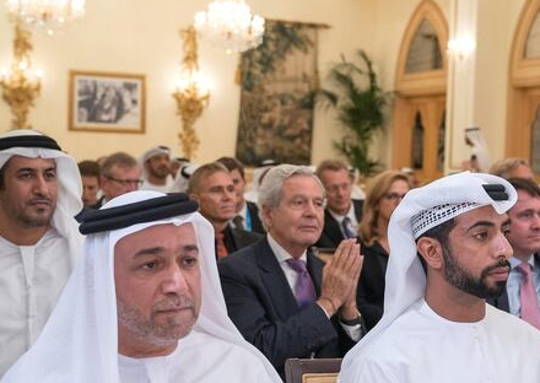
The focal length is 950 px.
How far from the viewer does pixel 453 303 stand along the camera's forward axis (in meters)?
2.51

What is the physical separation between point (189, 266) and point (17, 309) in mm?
1559

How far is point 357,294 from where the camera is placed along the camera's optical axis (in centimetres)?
430

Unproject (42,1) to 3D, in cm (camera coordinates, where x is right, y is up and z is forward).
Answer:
(-292, 244, 1264)

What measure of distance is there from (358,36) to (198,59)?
2.93 m

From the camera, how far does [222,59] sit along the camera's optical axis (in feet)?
51.6

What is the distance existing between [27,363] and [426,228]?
1.10m

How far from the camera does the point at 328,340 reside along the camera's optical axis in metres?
3.47

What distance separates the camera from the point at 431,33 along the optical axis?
14900mm

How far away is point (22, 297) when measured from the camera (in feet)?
11.4

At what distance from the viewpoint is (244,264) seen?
380 cm

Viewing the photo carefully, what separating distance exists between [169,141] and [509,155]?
17.9 ft

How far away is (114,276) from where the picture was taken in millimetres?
2032

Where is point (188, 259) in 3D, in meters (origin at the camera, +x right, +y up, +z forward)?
(-0.18, -0.15, 2.09)

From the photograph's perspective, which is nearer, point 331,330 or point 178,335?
point 178,335

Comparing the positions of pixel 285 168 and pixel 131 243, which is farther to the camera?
pixel 285 168

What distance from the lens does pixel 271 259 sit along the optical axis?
3.90 metres

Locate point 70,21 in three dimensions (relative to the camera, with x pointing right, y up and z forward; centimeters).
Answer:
(-267, 228, 1313)

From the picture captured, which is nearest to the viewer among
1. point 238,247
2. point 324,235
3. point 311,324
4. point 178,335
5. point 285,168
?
point 178,335

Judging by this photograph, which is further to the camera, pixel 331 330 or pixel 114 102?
pixel 114 102

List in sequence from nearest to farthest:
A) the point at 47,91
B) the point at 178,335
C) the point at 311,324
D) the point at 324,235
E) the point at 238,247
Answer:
the point at 178,335, the point at 311,324, the point at 238,247, the point at 324,235, the point at 47,91

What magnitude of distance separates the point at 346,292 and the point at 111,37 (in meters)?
12.2

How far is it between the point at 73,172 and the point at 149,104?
464 inches
